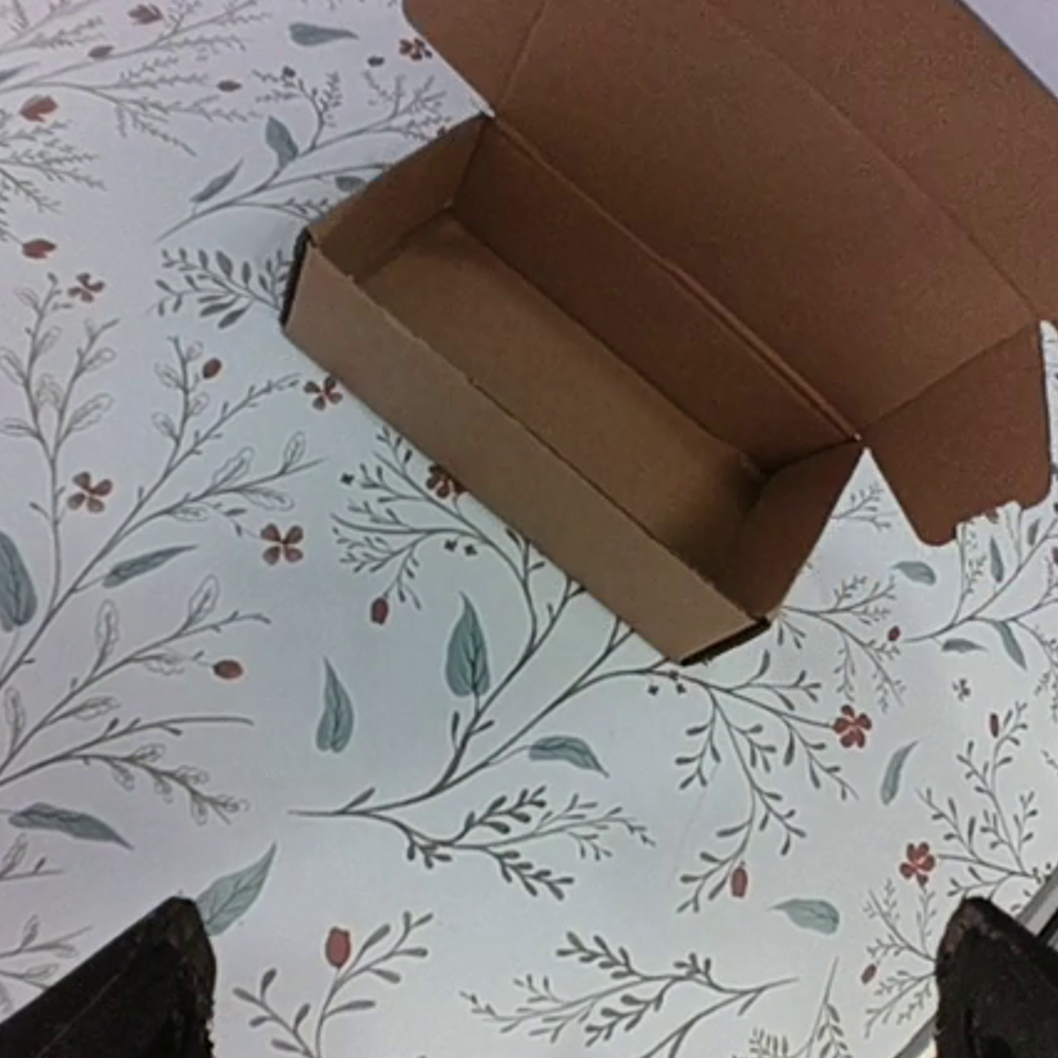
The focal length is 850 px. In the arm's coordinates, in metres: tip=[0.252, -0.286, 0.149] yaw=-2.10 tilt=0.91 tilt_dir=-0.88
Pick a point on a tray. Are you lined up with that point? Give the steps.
Tray: at (557, 403)
Spot straight below the gripper: (361, 903)
Offset right in the image ≈ 0.056 m
Offset up in the image ≈ 0.171 m
Image right, in the arm's axes = (cos(yaw), sin(yaw)) = (cos(-2.10), sin(-2.10)) = (-0.505, -0.863)
Image up, in the arm's axes = (-sin(yaw), cos(yaw)) = (0.863, -0.505)
Move = offset right × image right + offset up × image up = 0.056 × (-0.505, -0.863) + 0.171 × (0.863, -0.505) = (0.119, -0.135) m
New position = tip + move = (0.252, -0.286) + (0.119, -0.135) = (0.371, -0.421) m
Distance to move = √(0.119² + (-0.135)²) = 0.180 m
Lined up (within 0.02 m)? 0.180 ≥ 0.02, so no
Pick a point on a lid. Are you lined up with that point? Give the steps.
Lid: at (830, 167)
Spot straight below the gripper: (361, 903)
Offset right in the image ≈ 0.084 m
Offset up in the image ≈ 0.187 m
Image right, in the arm's axes = (cos(yaw), sin(yaw)) = (cos(-2.10), sin(-2.10)) = (-0.505, -0.863)
Image up, in the arm's axes = (-sin(yaw), cos(yaw)) = (0.863, -0.505)
Move = offset right × image right + offset up × image up = 0.084 × (-0.505, -0.863) + 0.187 × (0.863, -0.505) = (0.119, -0.167) m
New position = tip + move = (0.252, -0.286) + (0.119, -0.167) = (0.371, -0.453) m
Distance to move = √(0.119² + (-0.167)²) = 0.205 m
Lined up (within 0.02 m)? 0.205 ≥ 0.02, so no
